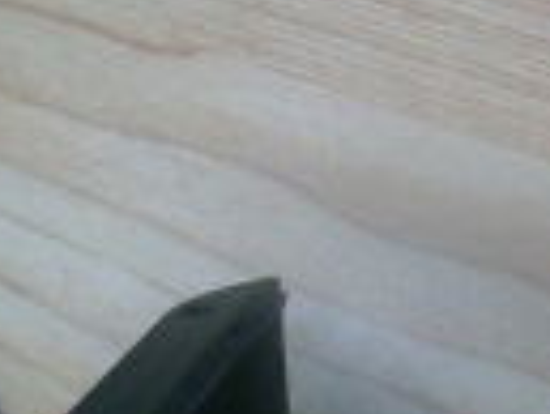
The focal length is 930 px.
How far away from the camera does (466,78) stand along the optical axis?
5.27 inches

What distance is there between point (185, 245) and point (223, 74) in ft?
0.097

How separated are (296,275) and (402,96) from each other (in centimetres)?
3.2

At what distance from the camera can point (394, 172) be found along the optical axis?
0.127m

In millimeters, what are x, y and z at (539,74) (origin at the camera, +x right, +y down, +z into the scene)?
(38, -19, 132)

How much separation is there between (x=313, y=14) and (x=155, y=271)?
0.157ft

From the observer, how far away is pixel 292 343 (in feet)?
0.378

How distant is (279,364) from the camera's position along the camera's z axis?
0.093 m

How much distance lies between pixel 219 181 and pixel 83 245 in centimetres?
1.9

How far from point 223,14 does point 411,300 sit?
5.8cm

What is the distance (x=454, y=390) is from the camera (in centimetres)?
10.7

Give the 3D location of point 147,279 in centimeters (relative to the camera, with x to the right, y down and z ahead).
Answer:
(-1.6, 0.9, 12.5)

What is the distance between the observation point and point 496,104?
0.131m

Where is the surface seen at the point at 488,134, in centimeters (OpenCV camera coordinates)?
(3.0, -1.0, 12.8)

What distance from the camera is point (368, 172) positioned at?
5.02 inches

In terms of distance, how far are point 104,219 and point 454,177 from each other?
0.047m

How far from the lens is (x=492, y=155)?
4.94 inches

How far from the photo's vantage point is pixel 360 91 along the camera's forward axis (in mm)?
136
